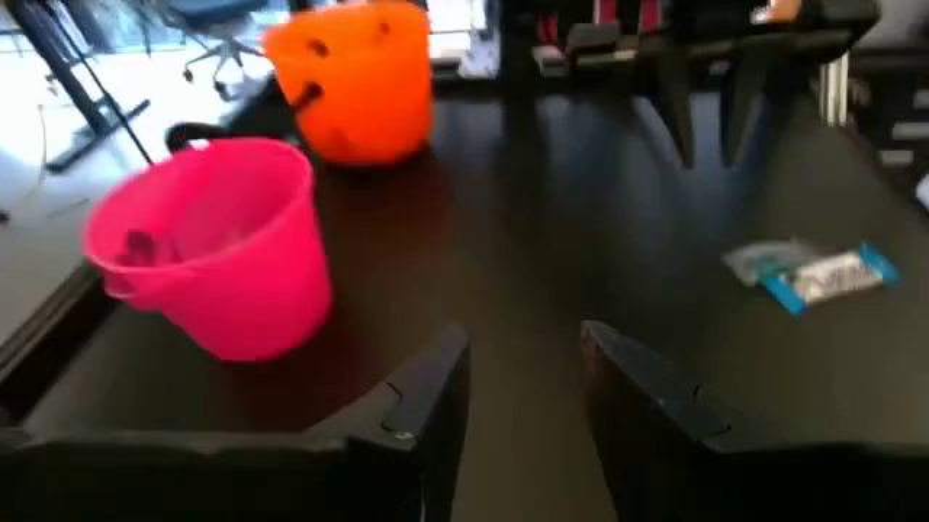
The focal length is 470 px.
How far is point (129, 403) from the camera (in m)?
0.337
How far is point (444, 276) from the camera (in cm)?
40.6
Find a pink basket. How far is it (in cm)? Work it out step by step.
Location: (205, 241)
Opposite edges: (188, 152), (222, 359)
Size in pixels = √((222 - 188)² + (359 - 152)²) = 210 px
Real size ≈ 16.2 cm
Distance = focal length × real size / size in pixels = 470 × 16.2 / 210 = 36.3 cm
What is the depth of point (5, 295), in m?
1.704
